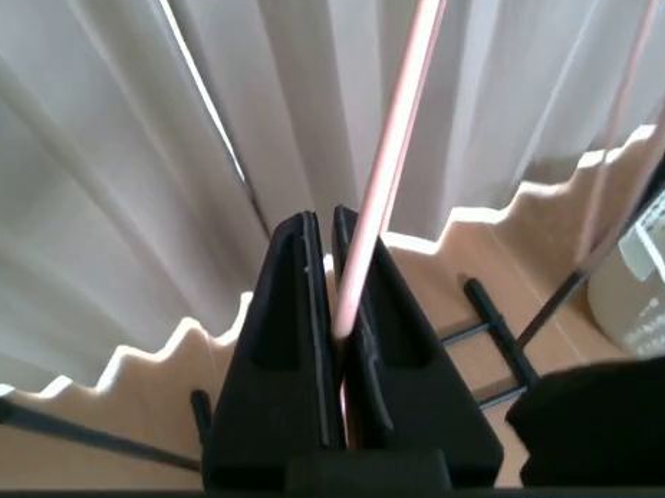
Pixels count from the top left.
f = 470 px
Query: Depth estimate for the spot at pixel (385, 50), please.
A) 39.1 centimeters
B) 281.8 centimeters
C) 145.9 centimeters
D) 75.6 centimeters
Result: D
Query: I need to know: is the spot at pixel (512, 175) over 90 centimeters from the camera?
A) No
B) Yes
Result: B
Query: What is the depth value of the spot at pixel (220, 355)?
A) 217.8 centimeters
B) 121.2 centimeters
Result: B
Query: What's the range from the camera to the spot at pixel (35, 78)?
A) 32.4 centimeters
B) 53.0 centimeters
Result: B
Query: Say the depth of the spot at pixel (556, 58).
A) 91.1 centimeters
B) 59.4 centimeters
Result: A
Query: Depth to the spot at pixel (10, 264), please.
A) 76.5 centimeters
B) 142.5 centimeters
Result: A
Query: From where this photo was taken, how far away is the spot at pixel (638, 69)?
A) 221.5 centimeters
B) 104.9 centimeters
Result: B
